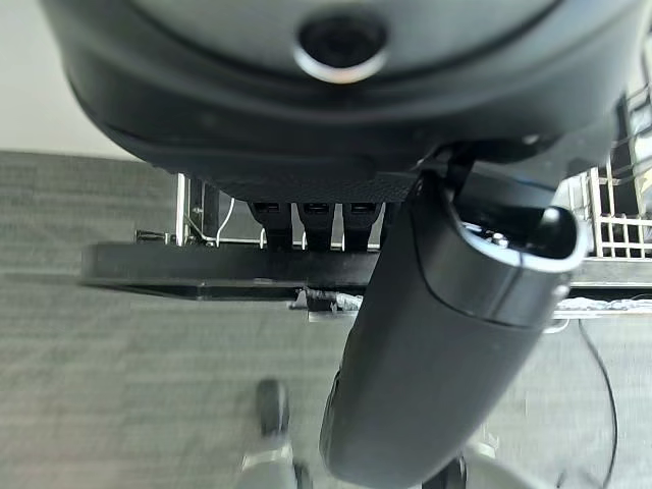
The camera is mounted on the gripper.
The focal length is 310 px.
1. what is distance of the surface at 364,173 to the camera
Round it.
7 cm
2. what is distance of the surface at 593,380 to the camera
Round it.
85 cm
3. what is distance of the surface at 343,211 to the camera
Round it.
12 cm
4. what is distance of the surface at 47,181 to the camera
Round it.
66 cm
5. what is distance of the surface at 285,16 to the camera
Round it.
4 cm
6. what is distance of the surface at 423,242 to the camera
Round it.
7 cm
